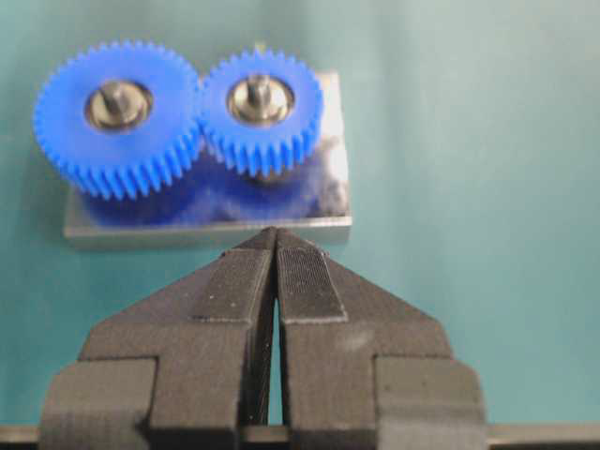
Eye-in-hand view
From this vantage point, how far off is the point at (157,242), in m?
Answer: 0.321 metres
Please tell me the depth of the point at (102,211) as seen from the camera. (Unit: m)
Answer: 0.317 metres
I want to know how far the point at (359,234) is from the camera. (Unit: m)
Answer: 0.328 metres
